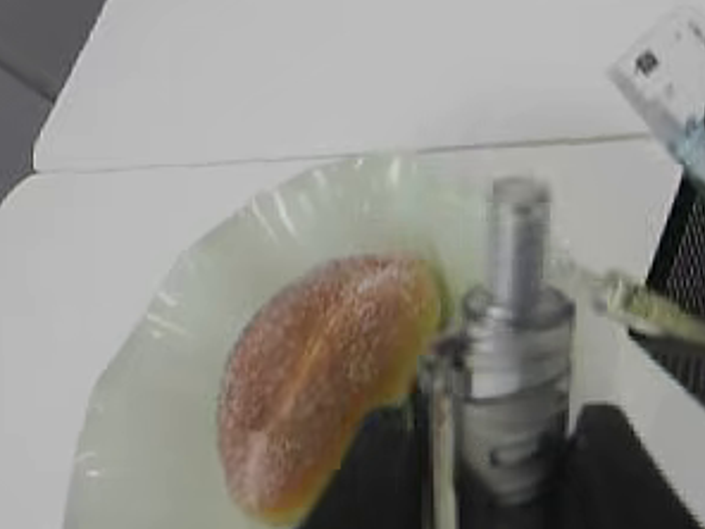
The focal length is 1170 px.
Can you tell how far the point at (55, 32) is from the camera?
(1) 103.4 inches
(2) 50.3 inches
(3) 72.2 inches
2
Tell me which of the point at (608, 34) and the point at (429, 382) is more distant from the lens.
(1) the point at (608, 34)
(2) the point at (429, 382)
1
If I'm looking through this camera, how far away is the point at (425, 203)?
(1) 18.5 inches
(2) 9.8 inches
1
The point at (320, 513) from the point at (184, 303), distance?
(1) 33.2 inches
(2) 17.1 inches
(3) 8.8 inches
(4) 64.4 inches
2
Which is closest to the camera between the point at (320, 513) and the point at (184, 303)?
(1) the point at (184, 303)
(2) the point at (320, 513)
2
